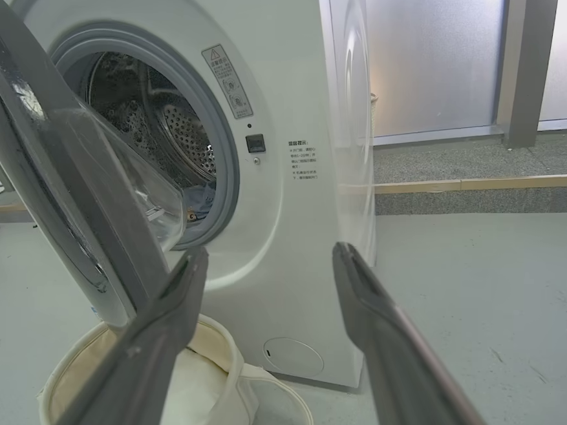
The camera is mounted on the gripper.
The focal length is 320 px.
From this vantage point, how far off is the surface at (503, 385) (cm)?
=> 57.5 centimetres
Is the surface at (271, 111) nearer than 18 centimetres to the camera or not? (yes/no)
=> no
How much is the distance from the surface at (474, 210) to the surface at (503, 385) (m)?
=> 0.614 metres
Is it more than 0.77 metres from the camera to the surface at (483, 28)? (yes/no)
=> yes
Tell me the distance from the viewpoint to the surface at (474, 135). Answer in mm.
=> 1205 millimetres
